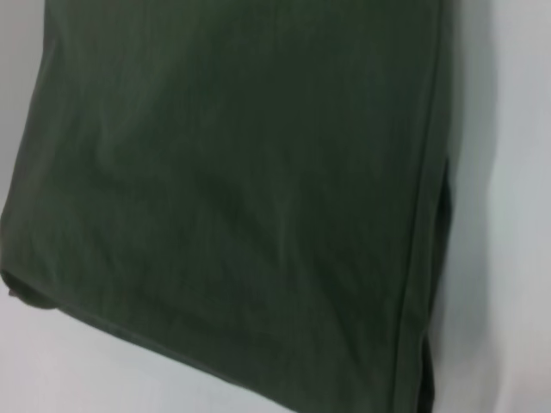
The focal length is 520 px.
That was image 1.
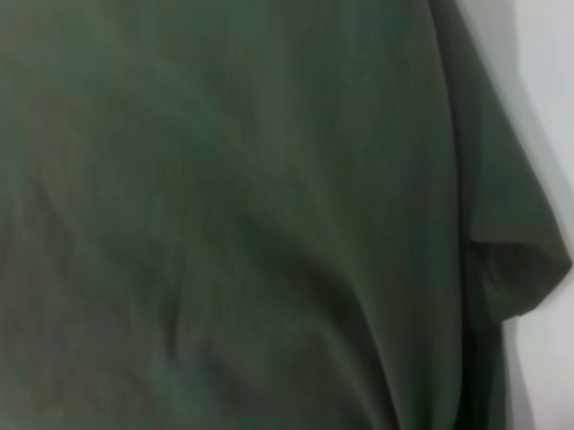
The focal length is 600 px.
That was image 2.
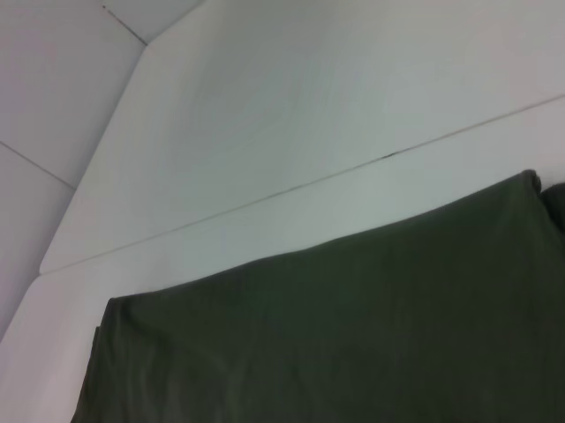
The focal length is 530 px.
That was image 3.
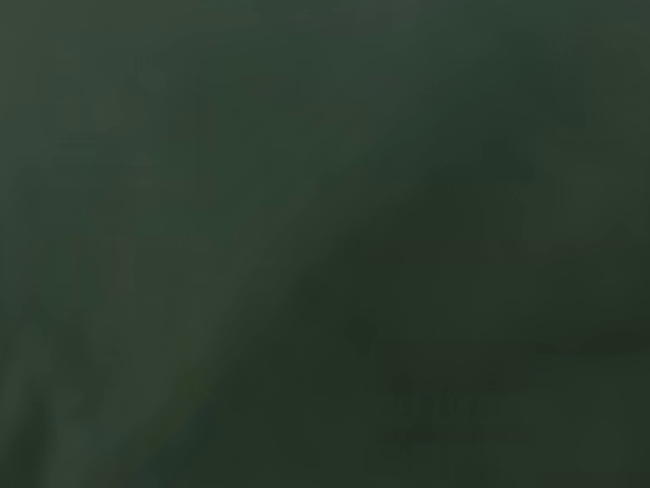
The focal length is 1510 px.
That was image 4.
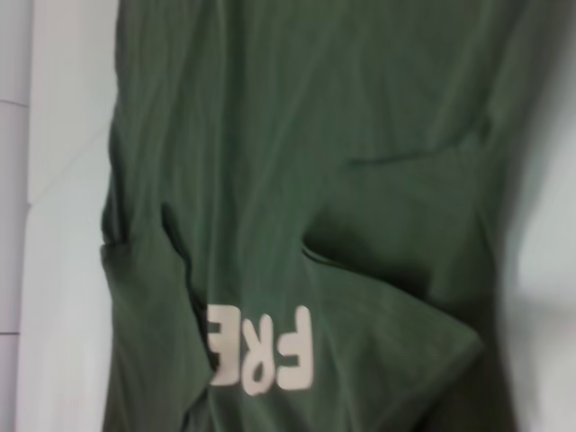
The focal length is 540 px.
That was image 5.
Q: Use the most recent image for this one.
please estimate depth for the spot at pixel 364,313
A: 0.272 meters, roughly.
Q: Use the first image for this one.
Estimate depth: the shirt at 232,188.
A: Approximately 0.256 meters.
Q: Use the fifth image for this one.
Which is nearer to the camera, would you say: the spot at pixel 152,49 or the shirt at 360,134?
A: The nearer one is the shirt at 360,134.
